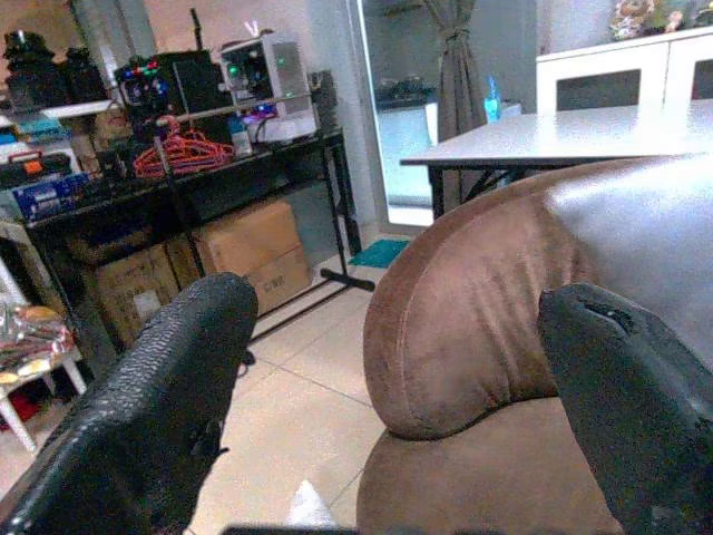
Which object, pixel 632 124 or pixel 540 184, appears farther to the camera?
pixel 632 124

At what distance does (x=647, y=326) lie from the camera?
7.6 centimetres

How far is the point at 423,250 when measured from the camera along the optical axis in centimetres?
73.6

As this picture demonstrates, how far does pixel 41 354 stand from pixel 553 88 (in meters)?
1.775

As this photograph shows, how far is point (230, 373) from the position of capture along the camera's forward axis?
0.088 meters

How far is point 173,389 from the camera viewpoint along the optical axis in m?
0.066

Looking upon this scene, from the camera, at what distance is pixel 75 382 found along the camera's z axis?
1.530m

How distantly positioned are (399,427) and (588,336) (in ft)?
2.236

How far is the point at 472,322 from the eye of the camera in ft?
2.326

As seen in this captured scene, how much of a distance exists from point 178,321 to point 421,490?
0.630 m

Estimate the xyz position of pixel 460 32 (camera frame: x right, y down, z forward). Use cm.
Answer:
(40.0, -91.6, 177.6)

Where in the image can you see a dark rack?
(187,243)

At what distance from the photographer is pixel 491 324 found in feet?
2.355

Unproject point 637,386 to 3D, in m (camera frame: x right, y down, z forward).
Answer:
(0.042, 0.018, 0.067)

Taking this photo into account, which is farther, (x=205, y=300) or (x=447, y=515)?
(x=447, y=515)

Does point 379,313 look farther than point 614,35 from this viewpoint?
No

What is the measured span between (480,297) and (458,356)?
0.324 ft

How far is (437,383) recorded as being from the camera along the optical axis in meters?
0.689
